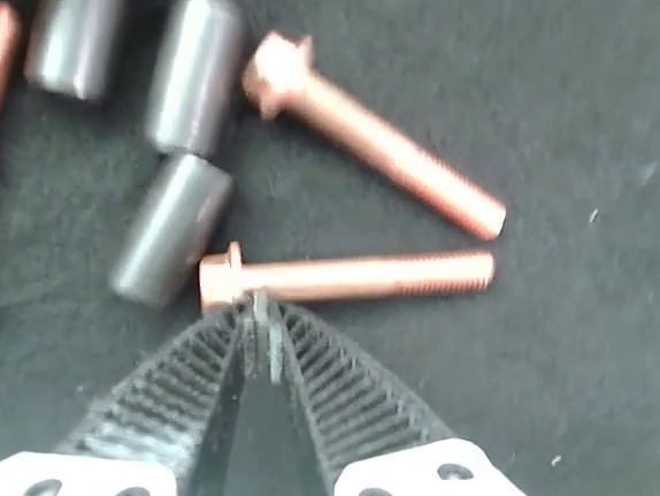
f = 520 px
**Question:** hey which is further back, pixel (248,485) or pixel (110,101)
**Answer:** pixel (248,485)

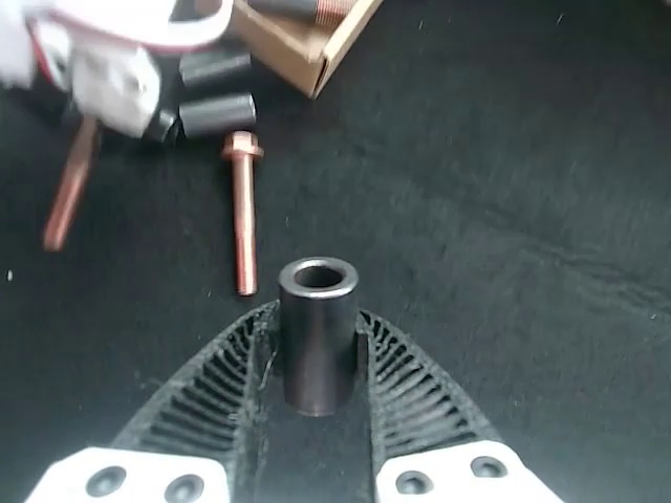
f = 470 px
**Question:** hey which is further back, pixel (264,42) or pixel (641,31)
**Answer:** pixel (641,31)

